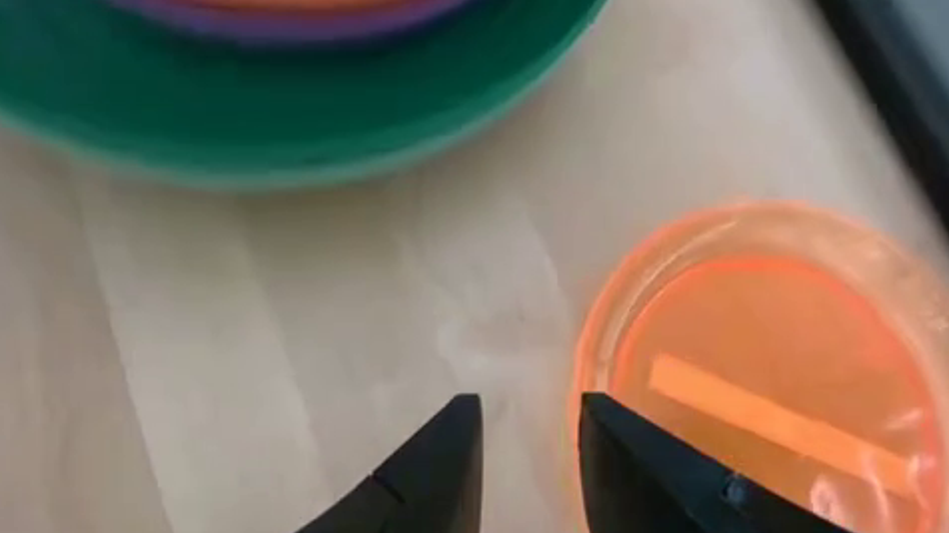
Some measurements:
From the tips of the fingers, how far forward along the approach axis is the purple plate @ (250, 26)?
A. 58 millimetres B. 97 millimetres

B. 97 millimetres

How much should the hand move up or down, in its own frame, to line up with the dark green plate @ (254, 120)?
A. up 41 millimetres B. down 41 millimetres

A. up 41 millimetres

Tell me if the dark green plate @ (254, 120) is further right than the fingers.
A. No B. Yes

A. No

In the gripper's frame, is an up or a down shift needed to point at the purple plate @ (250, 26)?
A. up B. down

A. up

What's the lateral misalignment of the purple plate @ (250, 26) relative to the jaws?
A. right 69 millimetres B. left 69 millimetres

B. left 69 millimetres

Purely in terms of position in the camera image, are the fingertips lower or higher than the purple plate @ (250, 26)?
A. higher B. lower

B. lower

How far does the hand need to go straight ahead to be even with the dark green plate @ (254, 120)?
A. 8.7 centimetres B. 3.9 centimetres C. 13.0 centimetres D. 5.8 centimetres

A. 8.7 centimetres

